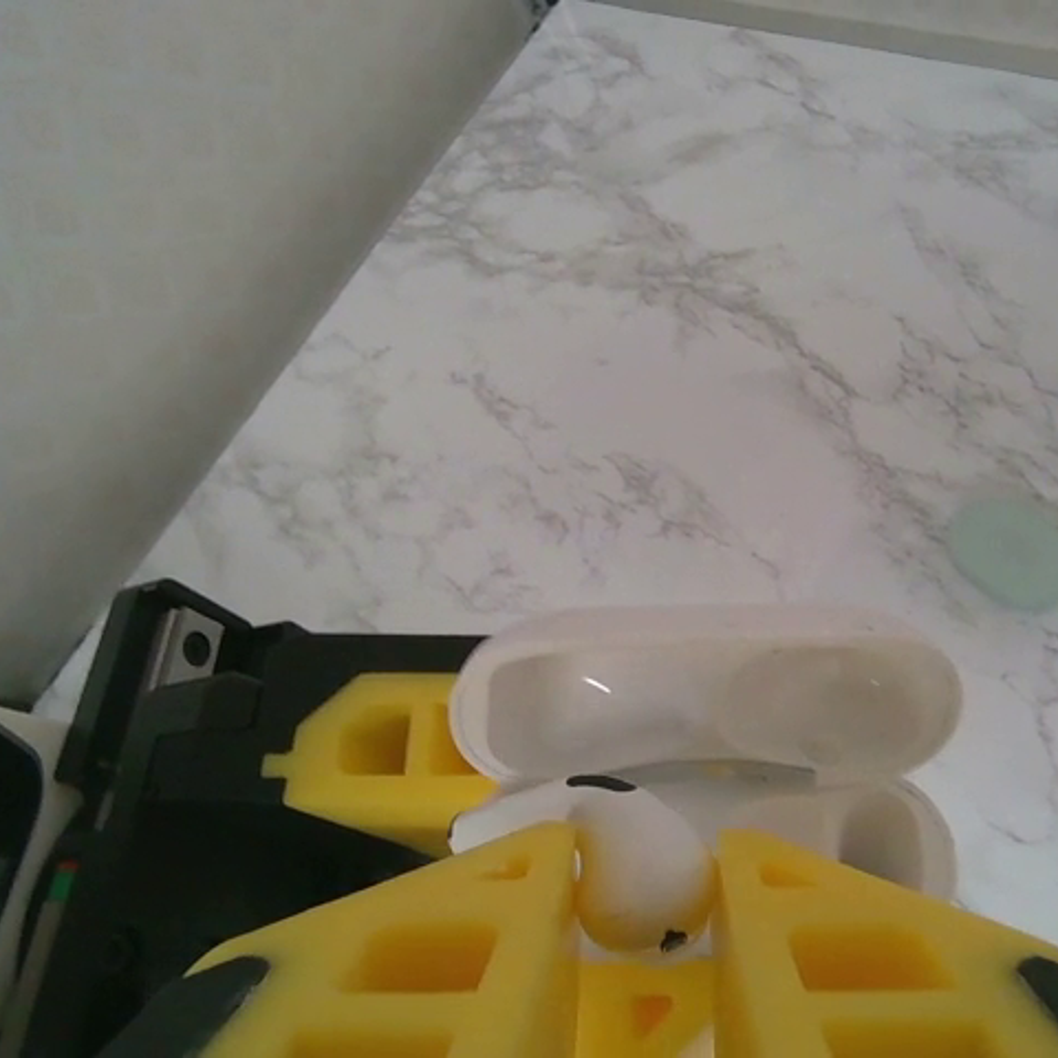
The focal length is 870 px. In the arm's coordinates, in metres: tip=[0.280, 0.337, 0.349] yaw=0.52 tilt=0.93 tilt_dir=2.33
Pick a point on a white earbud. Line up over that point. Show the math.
White earbud: at (638, 862)
Spot straight below the gripper: (645, 866)
Gap right in the image ≈ 0.002 m
Gap up in the image ≈ -0.001 m
Image right, in the arm's axes = (cos(yaw), sin(yaw)) = (cos(0.52), sin(0.52)) = (0.868, 0.497)
Image up, in the arm's axes = (-sin(yaw), cos(yaw)) = (-0.497, 0.868)
Move = gap right * image right + gap up * image up = 0.002 * (0.868, 0.497) + (-0.001) * (-0.497, 0.868) = (0.002, 0.000) m
New position = tip + move = (0.280, 0.337) + (0.002, 0.000) = (0.282, 0.337) m
Length of the move = sqrt(0.002^2 + 0.000^2) = 0.002 m
Lined up already (within 0.02 m)? 0.002 < 0.02, so yes
